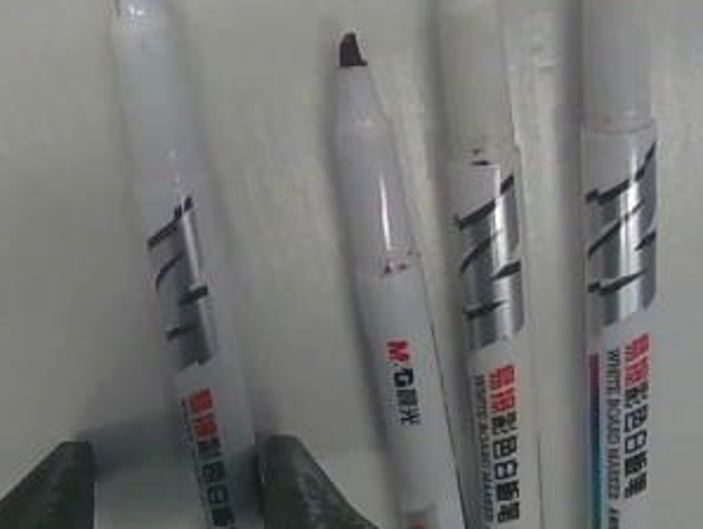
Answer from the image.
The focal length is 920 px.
1. Depth estimate for the spot at (576, 364), please. [centimeters] No need to be exact. Just the number.
15
2. What's the depth of the spot at (112, 225) in this frame? [centimeters] No need to be exact. Just the number.
13
3. Quick one: depth of the spot at (590, 102)? [centimeters] No need to be exact. Just the number.
13
4. depth of the spot at (569, 216)
[centimeters] No need to be exact. Just the number.
14
5. Tell me the distance from the camera to the spot at (258, 440). [centimeters] No need to be exact. Just the number.
15
6. Say the depth of the spot at (628, 8). [centimeters] No need to be exact. Just the number.
13
7. Find the distance between the spot at (628, 8) and the spot at (569, 216). [centimeters] No need to be exact. Just the number.
3
8. Any idea how far the spot at (576, 364) is from the spot at (404, 121)? [centimeters] No need to be exact. Just the number.
5
